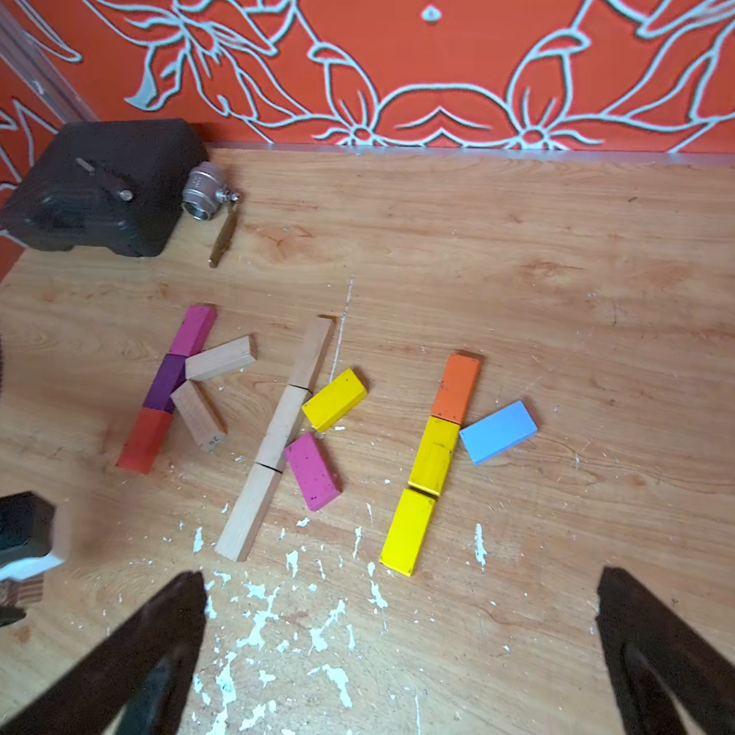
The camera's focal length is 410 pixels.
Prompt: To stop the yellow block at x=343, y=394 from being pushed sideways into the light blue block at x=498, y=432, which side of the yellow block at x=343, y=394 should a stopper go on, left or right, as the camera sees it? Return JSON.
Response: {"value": "right"}

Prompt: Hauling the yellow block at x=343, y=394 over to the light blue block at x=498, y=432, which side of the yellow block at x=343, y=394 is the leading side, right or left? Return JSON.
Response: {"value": "right"}

